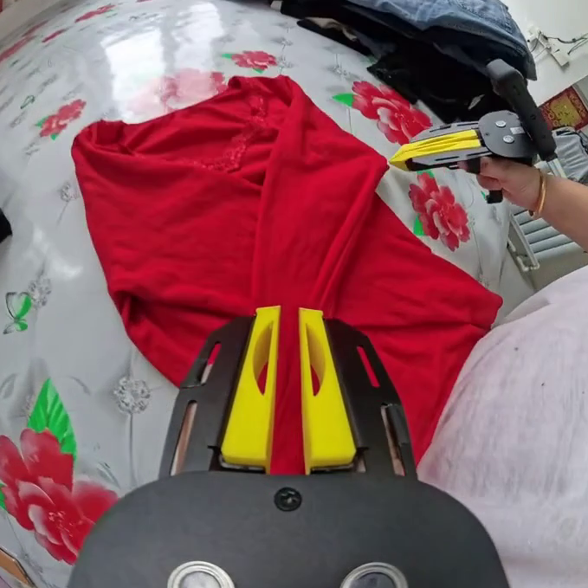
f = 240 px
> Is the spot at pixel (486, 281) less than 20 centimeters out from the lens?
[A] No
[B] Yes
A
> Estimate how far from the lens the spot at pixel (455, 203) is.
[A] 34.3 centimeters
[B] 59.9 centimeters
A
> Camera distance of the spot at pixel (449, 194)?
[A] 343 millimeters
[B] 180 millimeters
A
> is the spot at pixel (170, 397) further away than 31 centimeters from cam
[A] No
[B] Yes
A
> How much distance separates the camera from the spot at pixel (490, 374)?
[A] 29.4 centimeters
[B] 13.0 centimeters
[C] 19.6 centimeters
C
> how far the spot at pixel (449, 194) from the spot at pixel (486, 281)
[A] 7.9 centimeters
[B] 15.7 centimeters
B
